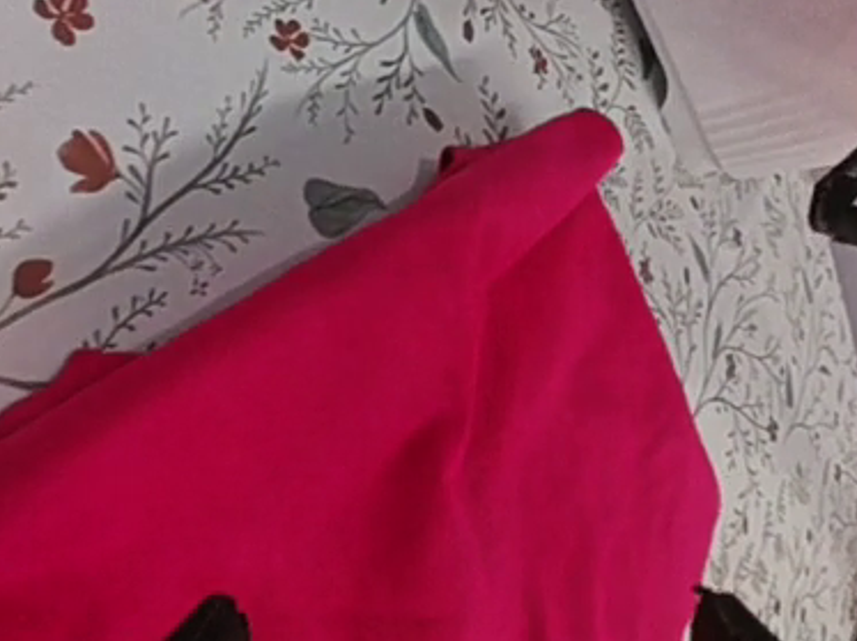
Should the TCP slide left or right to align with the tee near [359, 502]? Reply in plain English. Relative to my fingers, the tee near [359, 502] is on my left.
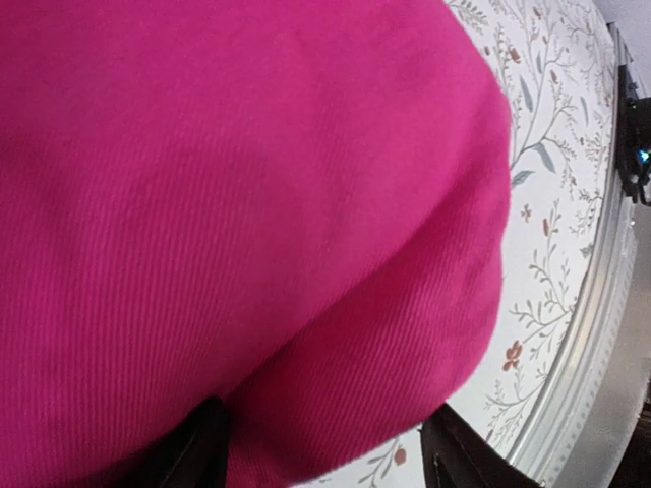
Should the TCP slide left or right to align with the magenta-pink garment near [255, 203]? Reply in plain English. Relative to my fingers, the magenta-pink garment near [255, 203] is on my left.
